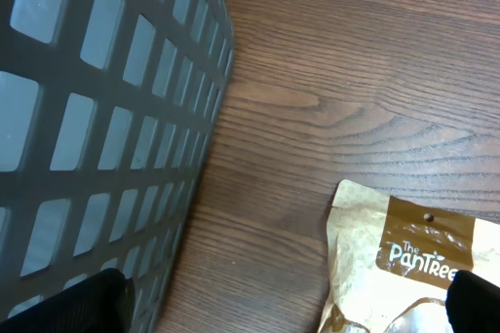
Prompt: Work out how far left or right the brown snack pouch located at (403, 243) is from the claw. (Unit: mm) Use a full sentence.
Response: Lining my fingers up with the brown snack pouch located at (403, 243) takes a sideways move of 96 millimeters right.

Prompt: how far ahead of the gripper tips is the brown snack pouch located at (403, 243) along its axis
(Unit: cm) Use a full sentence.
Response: Along where the gripper points, the separation between its tips and the brown snack pouch located at (403, 243) is 12.7 centimeters.

